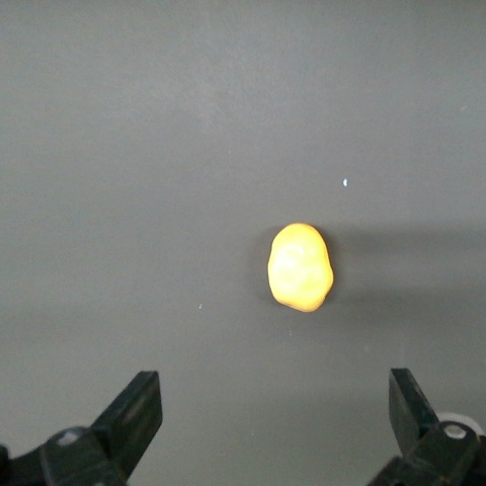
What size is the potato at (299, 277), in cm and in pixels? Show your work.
True span ≈ 8.7 cm
Edges: (293, 307), (310, 226)
Span in pixels = √((310 - 293)² + (307 - 226)²) = 83 px
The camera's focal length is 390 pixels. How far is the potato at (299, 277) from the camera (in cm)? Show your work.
Distance = focal length × true span / span in pixels = 390 × 8.7 / 83 = 40.9 cm
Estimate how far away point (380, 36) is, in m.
0.39
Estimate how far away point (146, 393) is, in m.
0.14
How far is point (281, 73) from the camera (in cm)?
40.0
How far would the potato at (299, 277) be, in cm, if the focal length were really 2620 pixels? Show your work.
Distance = focal length × true span / span in pixels = 2620 × 8.7 / 83 = 274.6 cm
